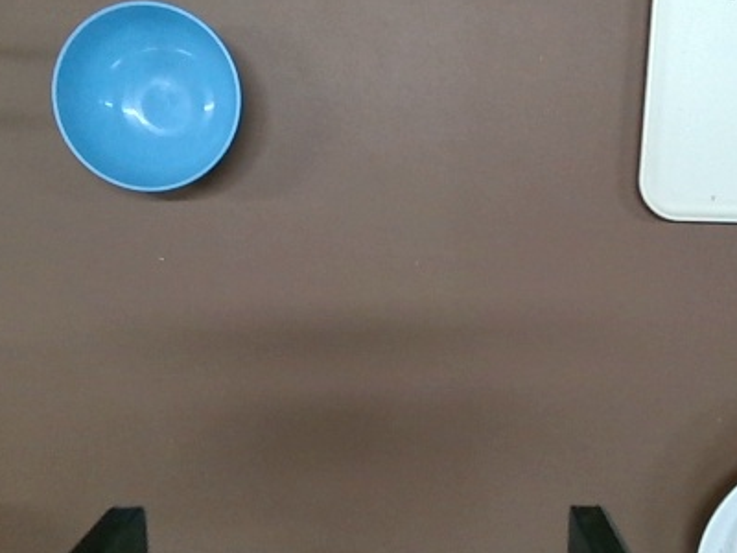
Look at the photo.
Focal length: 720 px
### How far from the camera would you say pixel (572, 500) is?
approx. 615 millimetres

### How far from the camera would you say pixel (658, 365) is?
approx. 595 millimetres

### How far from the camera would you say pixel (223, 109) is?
approx. 548 millimetres

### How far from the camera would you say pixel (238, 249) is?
approx. 586 millimetres

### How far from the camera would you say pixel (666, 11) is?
approx. 547 millimetres

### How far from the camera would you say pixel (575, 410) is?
approx. 602 millimetres

